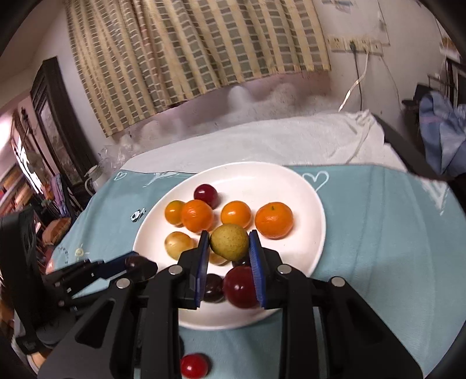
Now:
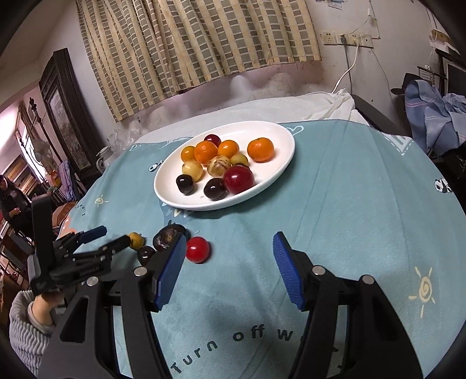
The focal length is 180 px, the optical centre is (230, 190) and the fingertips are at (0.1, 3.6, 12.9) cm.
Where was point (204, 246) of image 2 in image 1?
[202, 364]
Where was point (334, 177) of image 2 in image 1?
[374, 274]
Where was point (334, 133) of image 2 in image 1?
[373, 191]
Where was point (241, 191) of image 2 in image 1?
[246, 307]
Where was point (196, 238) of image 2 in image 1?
[191, 355]
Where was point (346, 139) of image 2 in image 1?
[388, 201]
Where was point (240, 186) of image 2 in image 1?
[245, 303]
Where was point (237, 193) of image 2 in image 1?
[242, 309]
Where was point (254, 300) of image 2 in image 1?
out of view
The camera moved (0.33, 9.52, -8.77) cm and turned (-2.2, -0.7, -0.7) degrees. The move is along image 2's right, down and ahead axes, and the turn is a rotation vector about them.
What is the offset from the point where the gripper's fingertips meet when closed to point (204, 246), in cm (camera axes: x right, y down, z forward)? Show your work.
Match in image 1: (202, 364)
Lens distortion: too large to triangulate
Depth ≈ 19.4 cm
Right of the camera ≈ -2.9 cm
Down from the camera ≈ 6.3 cm
From the fingertips = (right, down, depth) − fingertips = (-2.9, 6.3, 19.4) − (0.1, 3.6, 12.9) = (-3.0, 2.7, 6.5) cm
If I closed now, would that point be between the fingertips? no
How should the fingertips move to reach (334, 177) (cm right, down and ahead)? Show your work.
Match in image 1: (374, 274)
Lens distortion: too large to triangulate
Depth ≈ 20.4 cm
Right of the camera ≈ 13.4 cm
Down from the camera ≈ -1.7 cm
From the fingertips = (right, down, depth) − fingertips = (13.4, -1.7, 20.4) − (0.1, 3.6, 12.9) = (13.3, -5.3, 7.5) cm
If I closed now, would that point be between the fingertips? no
